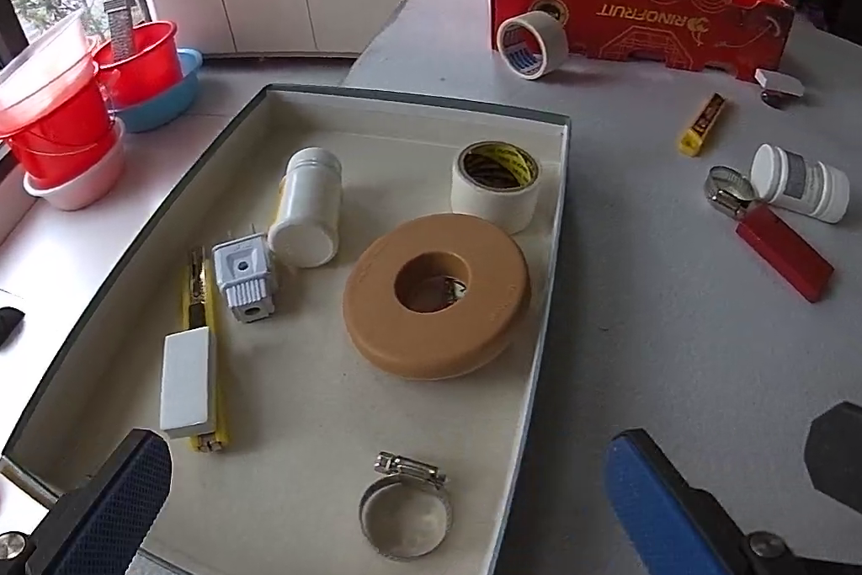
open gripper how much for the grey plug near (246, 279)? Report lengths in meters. Roughly 0.030 metres
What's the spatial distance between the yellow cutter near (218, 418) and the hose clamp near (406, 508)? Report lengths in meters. Roughly 0.087 metres
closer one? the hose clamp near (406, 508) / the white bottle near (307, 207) The hose clamp
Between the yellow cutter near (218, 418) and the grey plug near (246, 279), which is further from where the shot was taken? The grey plug
